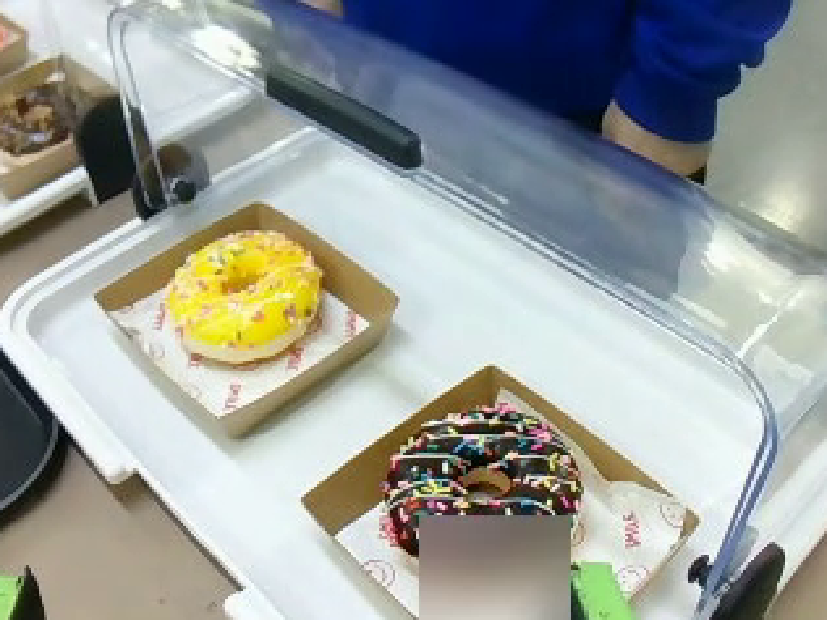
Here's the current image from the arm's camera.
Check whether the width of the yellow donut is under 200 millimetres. Yes
